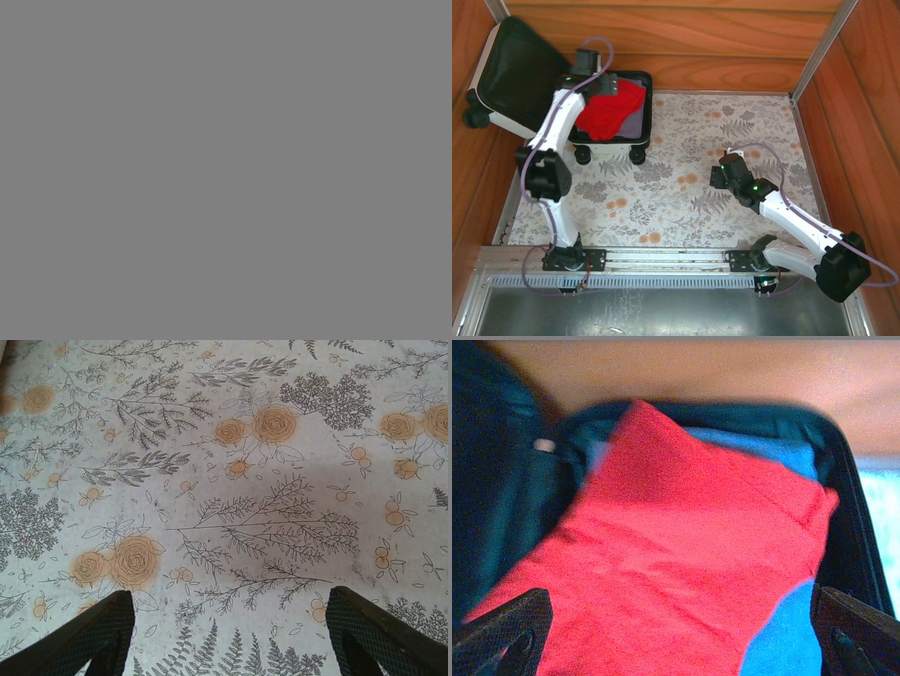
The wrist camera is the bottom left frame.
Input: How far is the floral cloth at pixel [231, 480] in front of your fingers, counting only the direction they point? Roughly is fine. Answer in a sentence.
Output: The floral cloth at pixel [231, 480] lies ahead of the gripper tips, along the gripper axis, by 15 centimeters.
